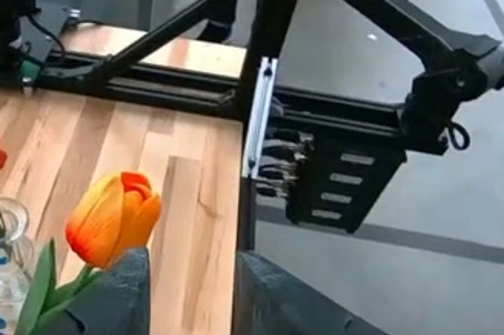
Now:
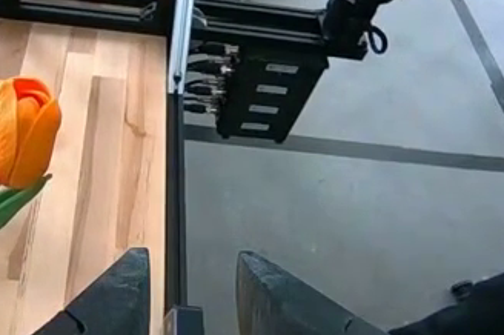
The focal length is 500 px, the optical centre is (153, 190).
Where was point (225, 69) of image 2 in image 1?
[298, 156]
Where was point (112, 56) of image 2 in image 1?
[189, 137]
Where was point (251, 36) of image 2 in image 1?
[327, 126]
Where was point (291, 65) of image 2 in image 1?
[367, 156]
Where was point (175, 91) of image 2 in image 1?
[249, 175]
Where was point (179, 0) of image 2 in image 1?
[258, 89]
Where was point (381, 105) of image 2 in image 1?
[459, 197]
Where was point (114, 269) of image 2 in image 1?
on the gripper
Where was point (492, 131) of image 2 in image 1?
out of view
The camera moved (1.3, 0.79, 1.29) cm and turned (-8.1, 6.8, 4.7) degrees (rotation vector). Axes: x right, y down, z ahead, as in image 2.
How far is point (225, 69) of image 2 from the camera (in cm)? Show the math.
In image 1: (298, 156)
Lens distortion: small
Without the rotation = (298, 156) rotated by (8.1, -6.8, -4.7) degrees = (232, 76)
Shift in x = 232 − 225 = 7 px, too small to triangulate
Estimated depth ≈ 75.3 cm
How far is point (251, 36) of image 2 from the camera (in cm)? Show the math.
In image 1: (327, 126)
Lens distortion: small
Without the rotation = (327, 126) rotated by (8.1, -6.8, -4.7) degrees = (258, 44)
Shift in y = 44 − 36 = 8 px, too small to triangulate
Estimated depth ≈ 70.7 cm
